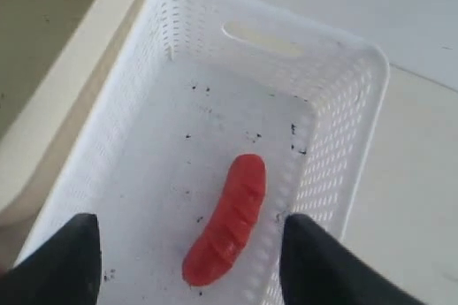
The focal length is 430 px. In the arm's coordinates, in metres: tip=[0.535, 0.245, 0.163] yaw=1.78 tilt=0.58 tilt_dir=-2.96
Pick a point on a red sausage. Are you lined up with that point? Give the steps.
Red sausage: pixel (217, 247)
Going straight down, the gripper lands at: (181, 232)
Error right in the picture ≈ 0.024 m
Error up in the picture ≈ -0.008 m
Picture right, in the arm's axes = (cos(yaw), sin(yaw)) = (cos(1.78), sin(1.78)) = (-0.208, 0.978)
Picture up, in the arm's axes = (-sin(yaw), cos(yaw)) = (-0.978, -0.208)
Move = error right · picture right + error up · picture up = 0.024 · (-0.208, 0.978) + (-0.008) · (-0.978, -0.208) = (0.003, 0.025) m
Target = tip + move = (0.535, 0.245) + (0.003, 0.025) = (0.538, 0.270) m
Length of the move = √(0.003² + 0.025²) = 0.025 m
Lined up (within 0.02 m)? 0.025 ≥ 0.02, so no
